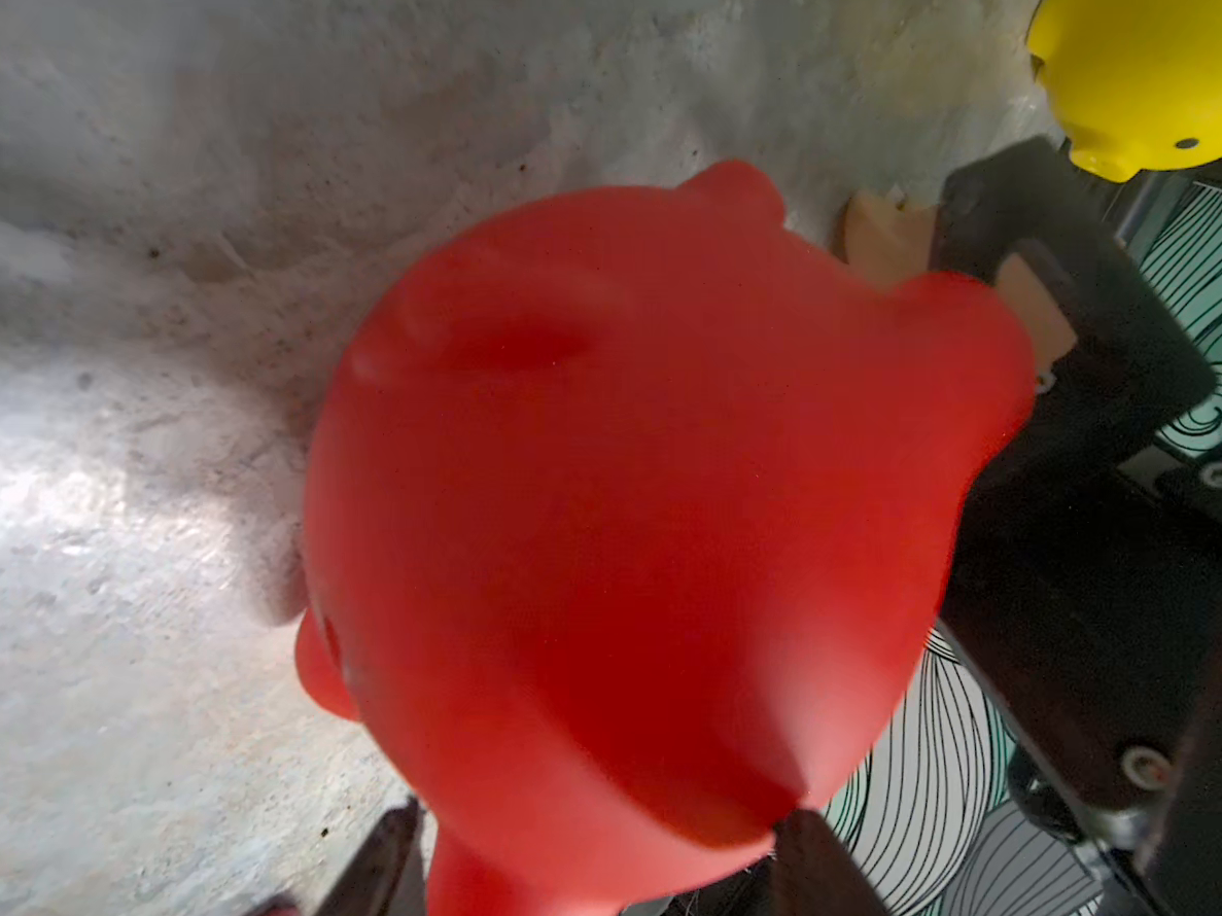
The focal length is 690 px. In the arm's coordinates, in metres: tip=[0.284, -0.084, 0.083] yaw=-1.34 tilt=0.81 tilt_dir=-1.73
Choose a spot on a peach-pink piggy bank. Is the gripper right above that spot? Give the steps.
Peach-pink piggy bank: pixel (880, 237)
Where the gripper would land: (588, 831)
Gap right in the picture ≈ 0.212 m
Gap up in the picture ≈ -0.018 m (measured parallel to the ground, though from here the point appears above the landing spot)
Picture right, in the arm's axes = (cos(yaw), sin(yaw)) = (cos(-1.34), sin(-1.34)) = (0.229, -0.973)
Picture up, in the arm's axes = (-sin(yaw), cos(yaw)) = (0.973, 0.229)
Move = gap right · picture right + gap up · picture up = 0.212 · (0.229, -0.973) + (-0.018) · (0.973, 0.229) = (0.031, -0.210) m
Goal = tip + move = (0.284, -0.084) + (0.031, -0.210) = (0.315, -0.294) m
Distance to move = √(0.031² + (-0.210)²) = 0.212 m
Lined up (within 0.02 m)? 0.212 ≥ 0.02, so no
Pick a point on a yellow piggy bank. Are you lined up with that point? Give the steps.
Yellow piggy bank: pixel (1198, 1)
Where the gripper would land: (588, 831)
Gap right in the picture ≈ 0.352 m
Gap up in the picture ≈ 0.037 m
Picture right, in the arm's axes = (cos(yaw), sin(yaw)) = (cos(-1.34), sin(-1.34)) = (0.229, -0.973)
Picture up, in the arm's axes = (-sin(yaw), cos(yaw)) = (0.973, 0.229)
Move = gap right · picture right + gap up · picture up = 0.352 · (0.229, -0.973) + 0.037 · (0.973, 0.229) = (0.117, -0.334) m
Goal = tip + move = (0.284, -0.084) + (0.117, -0.334) = (0.401, -0.418) m
Distance to move = √(0.117² + (-0.334)²) = 0.354 m
Lined up (within 0.02 m)? 0.354 ≥ 0.02, so no
